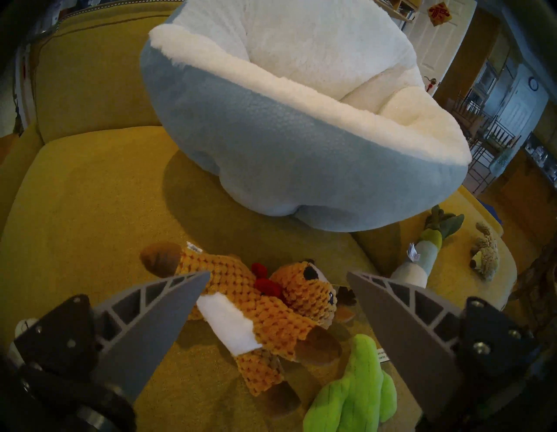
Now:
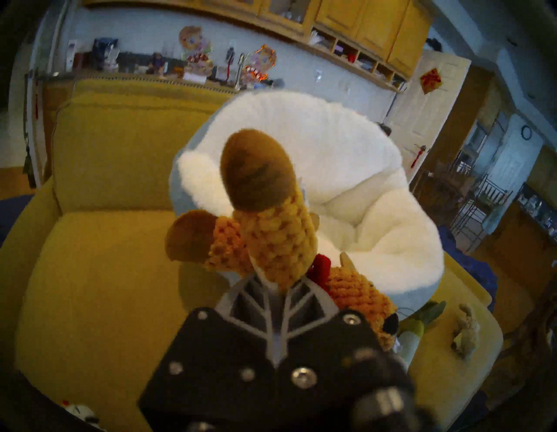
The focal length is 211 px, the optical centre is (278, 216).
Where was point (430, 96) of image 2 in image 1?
[439, 29]
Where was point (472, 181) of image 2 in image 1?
[482, 122]
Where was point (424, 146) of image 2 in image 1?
[434, 79]
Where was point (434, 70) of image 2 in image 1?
[442, 4]
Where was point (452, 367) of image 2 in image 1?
[472, 287]
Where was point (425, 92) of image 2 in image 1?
[434, 25]
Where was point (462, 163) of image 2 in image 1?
[472, 102]
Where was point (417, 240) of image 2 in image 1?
[439, 128]
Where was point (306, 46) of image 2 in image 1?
out of view
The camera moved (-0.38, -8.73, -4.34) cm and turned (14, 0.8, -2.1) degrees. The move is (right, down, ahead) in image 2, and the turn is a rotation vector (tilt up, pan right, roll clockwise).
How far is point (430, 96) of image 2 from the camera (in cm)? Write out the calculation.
In image 1: (439, 29)
Lens distortion: too large to triangulate
Estimated depth ≈ 208.9 cm
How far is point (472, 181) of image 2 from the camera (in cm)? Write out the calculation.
In image 1: (482, 122)
Lens distortion: too large to triangulate
Estimated depth ≈ 251.4 cm
